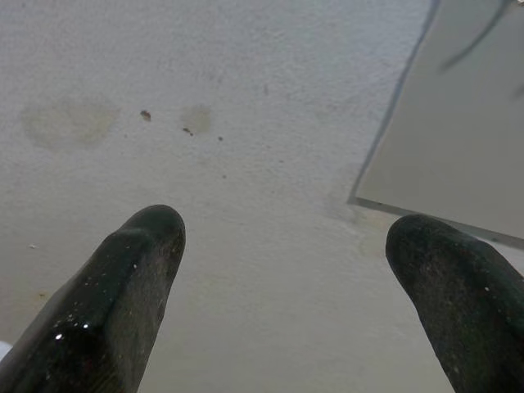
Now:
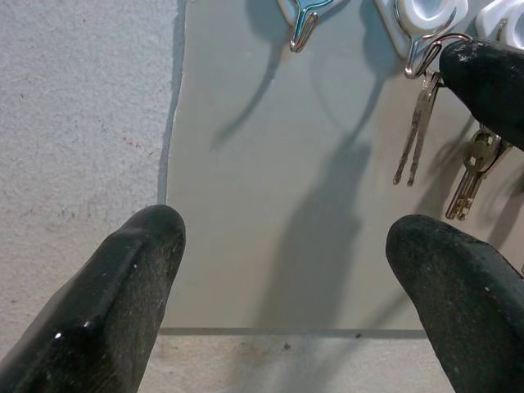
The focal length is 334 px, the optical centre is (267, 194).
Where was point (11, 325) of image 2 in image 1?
[276, 177]
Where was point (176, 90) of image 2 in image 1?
[425, 30]
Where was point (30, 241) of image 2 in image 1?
[305, 121]
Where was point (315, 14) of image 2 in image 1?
out of view
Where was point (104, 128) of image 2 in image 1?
[372, 51]
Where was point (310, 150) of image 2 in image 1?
[503, 82]
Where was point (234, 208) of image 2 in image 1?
[437, 119]
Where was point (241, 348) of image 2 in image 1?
hidden
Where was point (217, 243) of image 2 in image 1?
[418, 143]
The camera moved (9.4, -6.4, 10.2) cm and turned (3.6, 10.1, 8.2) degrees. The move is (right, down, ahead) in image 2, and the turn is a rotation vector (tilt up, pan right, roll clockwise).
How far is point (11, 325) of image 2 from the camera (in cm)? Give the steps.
Same point in image 1: (276, 177)
Lens distortion: small
Corrected for the turn = (276, 177) rotated by (-3.6, -10.1, -8.2) degrees = (216, 201)
Disparity in x = 216 − 11 = 205 px
Pixels from centre = 216 − 267 = -51 px
Depth = (focal length × move right − pixels from centre × move ahead) / disparity = (334 × 9.4 − (-51) × 10.2) / 205 = (3139.6 − (-520.2)) / 205 = 3659.8 / 205 = 17.9 cm
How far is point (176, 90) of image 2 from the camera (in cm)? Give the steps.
Same point in image 1: (425, 30)
Lens distortion: small
Corrected for the turn = (425, 30) rotated by (-3.6, -10.1, -8.2) degrees = (334, 49)
Disparity in x = 334 − 176 = 158 px
Pixels from centre = 334 − 267 = 67 px
Depth = (focal length × move right − pixels from centre × move ahead) / disparity = (334 × 9.4 − 67 × 10.2) / 158 = (3139.6 − 683.4) / 158 = 2456.2 / 158 = 15.5 cm
